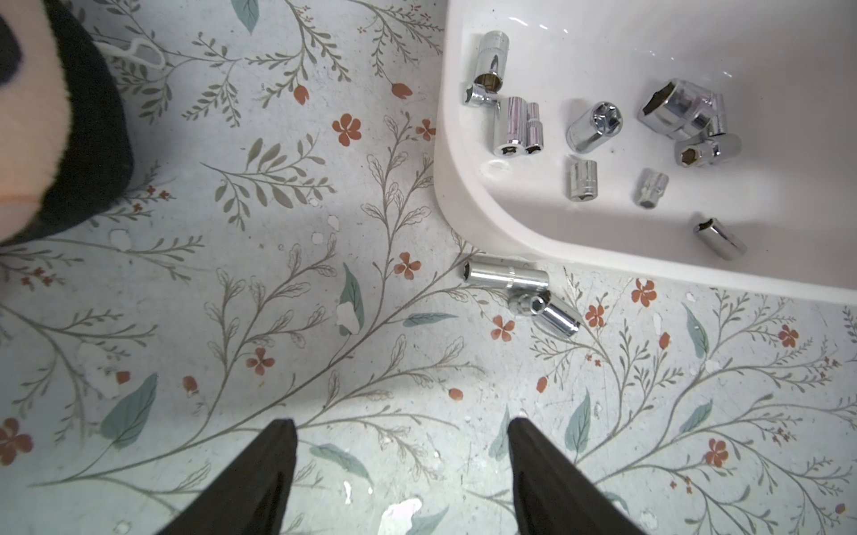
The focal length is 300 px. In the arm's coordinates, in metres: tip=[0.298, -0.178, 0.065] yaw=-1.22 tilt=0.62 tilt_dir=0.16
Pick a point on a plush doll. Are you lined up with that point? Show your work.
Plush doll: pixel (67, 158)
Where the gripper would land if it went straight down: (393, 385)
Gap right in the image ≈ -0.113 m
Gap up in the image ≈ 0.084 m
Image right, in the arm's axes = (cos(yaw), sin(yaw)) = (cos(-1.22), sin(-1.22)) = (0.344, -0.939)
Image up, in the arm's axes = (-sin(yaw), cos(yaw)) = (0.939, 0.344)
Move = gap right × image right + gap up × image up = -0.113 × (0.344, -0.939) + 0.084 × (0.939, 0.344) = (0.040, 0.135) m
New position = tip + move = (0.298, -0.178) + (0.040, 0.135) = (0.338, -0.043) m
Distance to move = √(0.040² + 0.135²) = 0.141 m
Lined up (within 0.02 m)? 0.141 ≥ 0.02, so no
